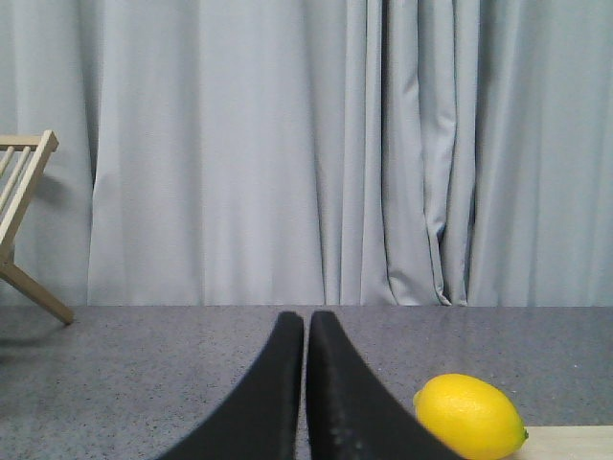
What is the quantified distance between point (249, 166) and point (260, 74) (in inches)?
5.43

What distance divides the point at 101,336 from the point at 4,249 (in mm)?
182

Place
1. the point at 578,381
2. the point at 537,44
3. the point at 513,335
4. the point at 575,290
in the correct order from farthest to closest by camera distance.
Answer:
the point at 575,290 > the point at 537,44 > the point at 513,335 > the point at 578,381

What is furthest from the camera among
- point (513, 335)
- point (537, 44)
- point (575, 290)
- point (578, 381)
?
point (575, 290)

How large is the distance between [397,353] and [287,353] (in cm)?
56.7

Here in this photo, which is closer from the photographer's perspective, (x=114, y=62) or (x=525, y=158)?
(x=114, y=62)

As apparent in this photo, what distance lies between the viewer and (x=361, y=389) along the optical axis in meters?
0.077

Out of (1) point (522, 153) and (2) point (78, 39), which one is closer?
(2) point (78, 39)

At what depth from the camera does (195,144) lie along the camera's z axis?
0.729 metres

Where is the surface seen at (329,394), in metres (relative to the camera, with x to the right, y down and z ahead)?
(0.004, 0.031, 0.081)

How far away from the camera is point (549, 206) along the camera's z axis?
0.783 meters

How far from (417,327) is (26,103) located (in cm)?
65.5

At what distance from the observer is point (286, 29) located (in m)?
0.691

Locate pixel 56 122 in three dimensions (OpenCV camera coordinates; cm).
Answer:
(-36.6, -13.0, 69.8)

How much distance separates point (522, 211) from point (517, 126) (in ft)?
0.472

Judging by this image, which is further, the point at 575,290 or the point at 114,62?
the point at 575,290

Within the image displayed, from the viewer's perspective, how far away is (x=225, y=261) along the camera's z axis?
756mm

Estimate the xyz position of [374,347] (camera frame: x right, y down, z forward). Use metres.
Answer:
(0.091, 0.183, 0.633)

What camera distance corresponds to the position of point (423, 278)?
0.759 meters

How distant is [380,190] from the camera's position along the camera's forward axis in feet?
2.412

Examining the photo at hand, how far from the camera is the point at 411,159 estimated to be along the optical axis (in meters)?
0.703

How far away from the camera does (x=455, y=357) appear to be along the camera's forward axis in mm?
611

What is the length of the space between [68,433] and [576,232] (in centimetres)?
76.4
